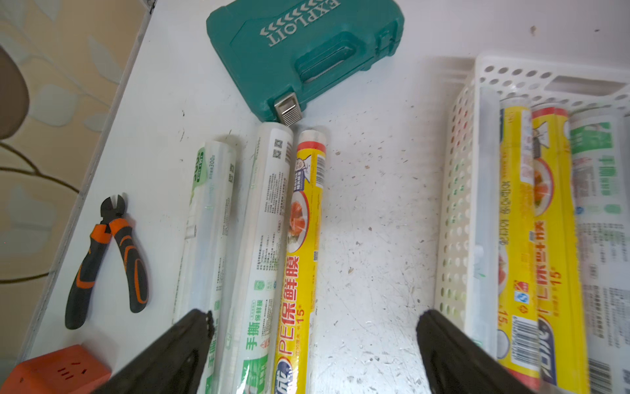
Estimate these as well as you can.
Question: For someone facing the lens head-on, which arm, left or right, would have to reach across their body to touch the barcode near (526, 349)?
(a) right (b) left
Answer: (a)

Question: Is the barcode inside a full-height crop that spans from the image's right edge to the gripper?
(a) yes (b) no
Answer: (a)

